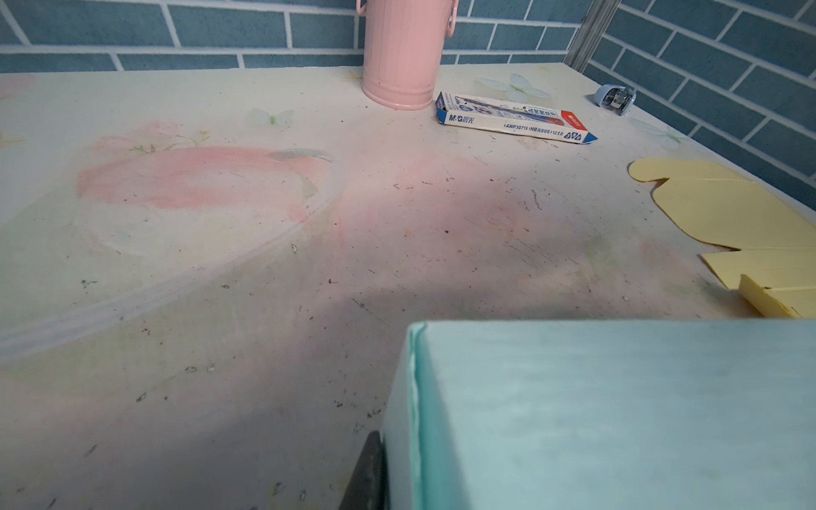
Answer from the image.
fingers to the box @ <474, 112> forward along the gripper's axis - 322 millimetres.
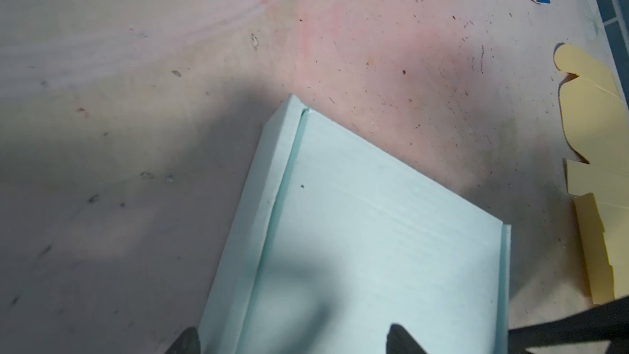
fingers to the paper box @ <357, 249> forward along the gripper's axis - 33 millimetres.
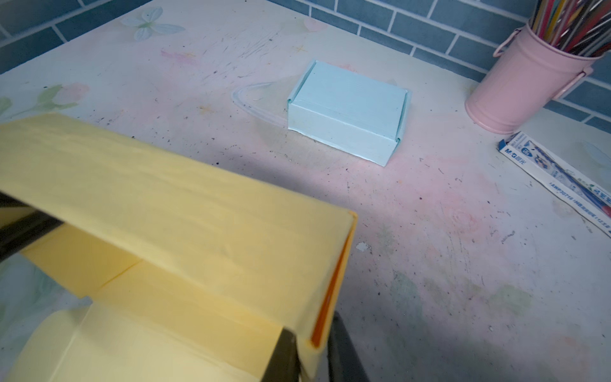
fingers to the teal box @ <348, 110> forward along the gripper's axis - 245 millimetres.
